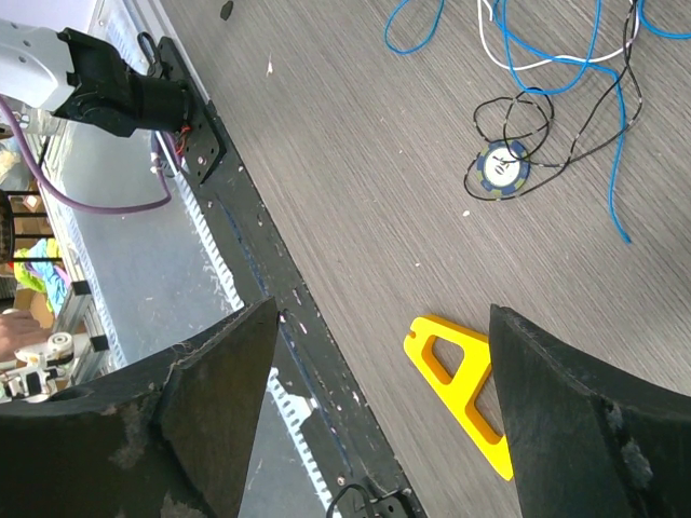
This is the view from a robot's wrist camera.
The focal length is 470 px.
Say how far point column 584, row 225 is from point column 248, row 57. Measure in m.
Answer:
0.398 metres
Check if point column 550, row 455 is closer to camera than point column 417, row 356.
Answer:
yes
In terms of distance from the camera, does point column 57, row 258 exceed point column 584, row 225?
Answer:
yes
how much deeper in the frame is point column 83, row 245 than point column 248, row 57
Measure in m.
Answer:
0.383 metres
Estimate the camera's range to point column 512, row 396. Measure in m.
Answer:
0.119 metres
